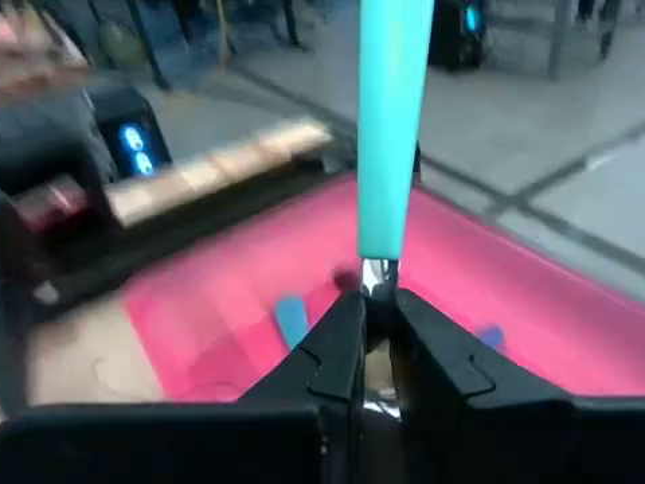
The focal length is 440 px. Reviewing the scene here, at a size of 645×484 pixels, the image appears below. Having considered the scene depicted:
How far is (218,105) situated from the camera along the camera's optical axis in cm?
325.1

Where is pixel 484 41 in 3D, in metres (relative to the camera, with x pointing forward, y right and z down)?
(3.168, 1.202, -1.491)

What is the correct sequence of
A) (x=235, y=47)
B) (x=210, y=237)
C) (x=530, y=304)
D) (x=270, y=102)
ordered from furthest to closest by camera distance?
1. (x=235, y=47)
2. (x=270, y=102)
3. (x=210, y=237)
4. (x=530, y=304)

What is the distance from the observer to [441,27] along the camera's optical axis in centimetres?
310.4

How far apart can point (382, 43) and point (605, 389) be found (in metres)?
0.23

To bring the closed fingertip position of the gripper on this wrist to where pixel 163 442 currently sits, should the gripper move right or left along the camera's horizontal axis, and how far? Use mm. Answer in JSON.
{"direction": "left", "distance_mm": 30}

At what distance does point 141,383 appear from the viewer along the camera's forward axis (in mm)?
291

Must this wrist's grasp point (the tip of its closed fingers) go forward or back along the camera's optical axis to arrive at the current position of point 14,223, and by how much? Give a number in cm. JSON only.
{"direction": "forward", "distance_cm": 5.6}

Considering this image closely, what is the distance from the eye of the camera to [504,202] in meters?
1.81

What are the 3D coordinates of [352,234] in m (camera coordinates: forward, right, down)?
(0.342, 0.024, -0.006)

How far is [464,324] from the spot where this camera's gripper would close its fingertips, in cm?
19.3

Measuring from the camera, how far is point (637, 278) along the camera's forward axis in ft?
4.45

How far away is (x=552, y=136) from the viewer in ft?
7.25

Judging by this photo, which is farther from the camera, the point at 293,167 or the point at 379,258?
the point at 293,167

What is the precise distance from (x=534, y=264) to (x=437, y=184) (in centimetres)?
180.6

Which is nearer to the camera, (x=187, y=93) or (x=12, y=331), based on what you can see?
(x=12, y=331)

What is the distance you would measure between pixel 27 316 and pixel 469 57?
348.6 centimetres

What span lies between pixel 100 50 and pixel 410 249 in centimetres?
437.5

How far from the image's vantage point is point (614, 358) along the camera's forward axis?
223mm

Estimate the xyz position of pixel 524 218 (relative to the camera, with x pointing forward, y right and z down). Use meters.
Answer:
(1.693, 0.803, -0.094)

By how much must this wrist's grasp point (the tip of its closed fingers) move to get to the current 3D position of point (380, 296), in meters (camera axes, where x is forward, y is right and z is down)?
(-0.008, -0.003, -0.006)

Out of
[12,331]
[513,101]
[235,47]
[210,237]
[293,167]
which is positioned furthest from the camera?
[235,47]

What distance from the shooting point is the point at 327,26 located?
190.74 inches

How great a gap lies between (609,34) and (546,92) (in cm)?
90.9

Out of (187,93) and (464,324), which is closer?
(464,324)

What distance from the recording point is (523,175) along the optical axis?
1.95 meters

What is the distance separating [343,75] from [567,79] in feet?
5.30
